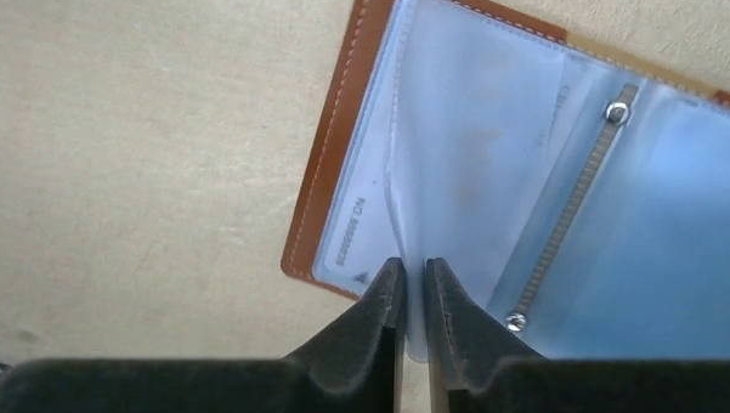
Query: If you measured from the camera, would the spot at x=215, y=218 or the spot at x=392, y=367 be closer?
Result: The spot at x=392, y=367
Query: If you measured from the camera, would the spot at x=86, y=309 or the spot at x=614, y=224 be closer?
Result: The spot at x=614, y=224
Query: If you measured from the camera, would the spot at x=707, y=225 or the spot at x=160, y=261 be closer?
Result: The spot at x=707, y=225
Query: How far does the spot at x=163, y=338 lie from the point of view of this shot?
Result: 21.4 centimetres
Query: Using depth, how far is the spot at x=86, y=309 from the spot at x=163, y=338?
Result: 3.3 centimetres
Query: Work out how far the spot at x=614, y=224 is from the spot at x=215, y=218.
Result: 13.2 centimetres
